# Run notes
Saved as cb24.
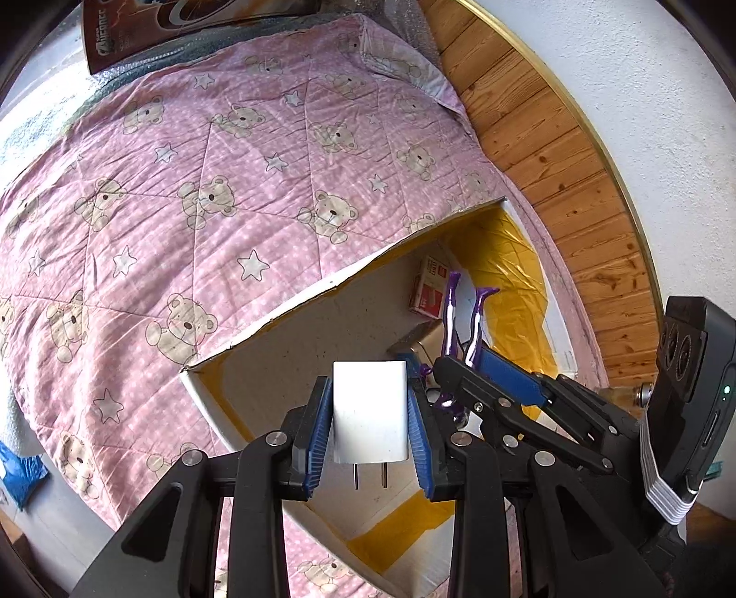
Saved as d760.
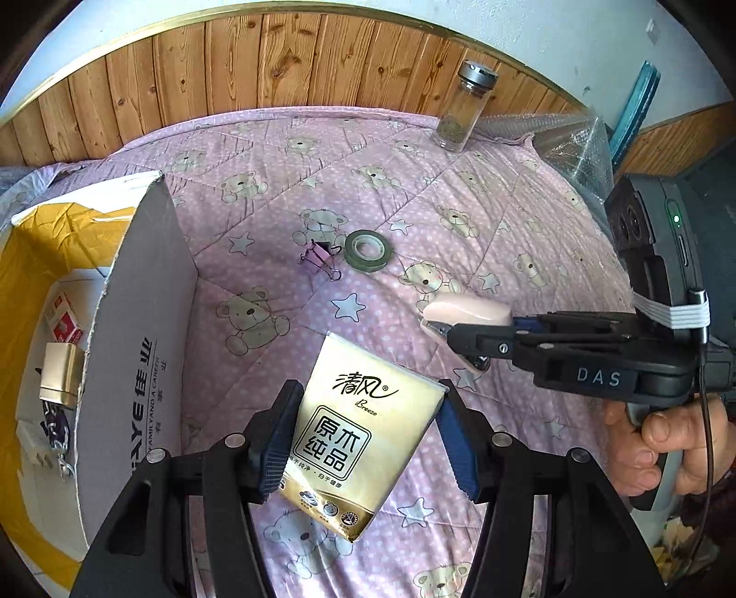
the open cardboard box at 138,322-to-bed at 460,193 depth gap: 26.4 centimetres.
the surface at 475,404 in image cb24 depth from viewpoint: 12.9 centimetres.
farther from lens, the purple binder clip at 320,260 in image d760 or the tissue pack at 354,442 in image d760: The purple binder clip.
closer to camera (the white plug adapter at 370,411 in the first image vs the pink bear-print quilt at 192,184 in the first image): The white plug adapter.
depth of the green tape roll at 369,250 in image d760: 28.5 centimetres.
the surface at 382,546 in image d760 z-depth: 16.1 centimetres.
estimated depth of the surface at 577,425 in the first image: 12.0 centimetres.
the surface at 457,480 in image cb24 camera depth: 6.5 centimetres.
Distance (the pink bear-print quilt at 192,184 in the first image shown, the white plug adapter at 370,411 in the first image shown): 26.9 centimetres.
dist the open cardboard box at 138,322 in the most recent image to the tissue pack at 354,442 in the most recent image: 12.7 centimetres.
